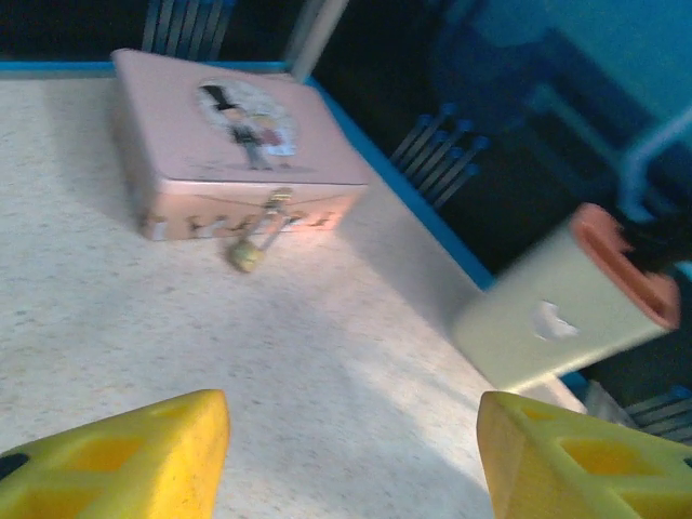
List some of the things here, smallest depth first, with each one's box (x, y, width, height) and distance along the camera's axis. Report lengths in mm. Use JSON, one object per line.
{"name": "pink metal box", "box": [112, 50, 261, 190], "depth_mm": 387}
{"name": "brass padlock", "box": [227, 188, 69, 84], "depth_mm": 428}

